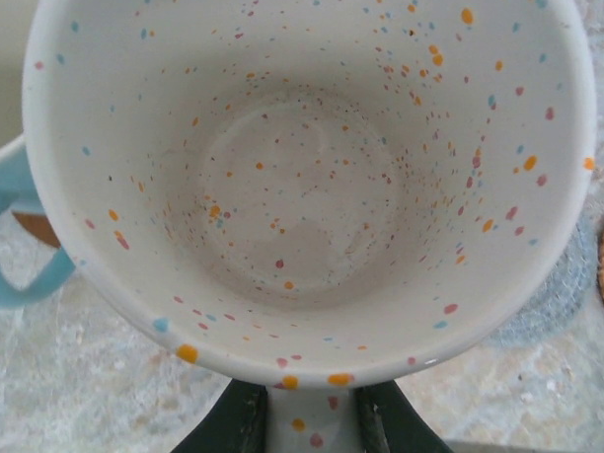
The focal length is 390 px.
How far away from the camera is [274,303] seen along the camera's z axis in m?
0.120

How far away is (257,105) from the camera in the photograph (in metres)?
0.147

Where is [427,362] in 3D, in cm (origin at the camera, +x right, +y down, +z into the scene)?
(1.9, 2.0, 5.8)

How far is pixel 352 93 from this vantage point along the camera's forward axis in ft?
0.444

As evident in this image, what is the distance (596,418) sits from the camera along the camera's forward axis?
8.40 inches

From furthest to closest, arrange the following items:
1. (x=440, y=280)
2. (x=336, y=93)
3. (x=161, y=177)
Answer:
(x=336, y=93) > (x=161, y=177) > (x=440, y=280)

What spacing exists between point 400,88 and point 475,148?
0.036 metres

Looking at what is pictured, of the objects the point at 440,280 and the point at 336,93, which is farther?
the point at 336,93

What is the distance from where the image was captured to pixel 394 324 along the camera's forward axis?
7.2 cm

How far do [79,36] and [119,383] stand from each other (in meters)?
0.193

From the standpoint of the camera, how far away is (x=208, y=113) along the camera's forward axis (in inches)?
5.05

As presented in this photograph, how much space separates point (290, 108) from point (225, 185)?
0.127ft

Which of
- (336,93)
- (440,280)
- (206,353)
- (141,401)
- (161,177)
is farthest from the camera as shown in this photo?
(141,401)

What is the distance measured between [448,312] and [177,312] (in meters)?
0.045

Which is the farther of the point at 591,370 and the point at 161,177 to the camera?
the point at 591,370

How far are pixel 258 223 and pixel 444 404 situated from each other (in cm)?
15.2

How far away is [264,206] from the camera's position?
0.480 ft

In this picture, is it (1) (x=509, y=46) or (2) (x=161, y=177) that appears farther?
(2) (x=161, y=177)

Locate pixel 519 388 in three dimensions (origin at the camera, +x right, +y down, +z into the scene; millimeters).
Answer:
(122, 91, 214)

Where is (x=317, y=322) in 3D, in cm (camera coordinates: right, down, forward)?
(0.4, 2.3, 9.1)

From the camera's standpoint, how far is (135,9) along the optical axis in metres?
0.071

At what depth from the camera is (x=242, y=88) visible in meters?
0.132

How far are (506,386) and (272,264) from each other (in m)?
0.162
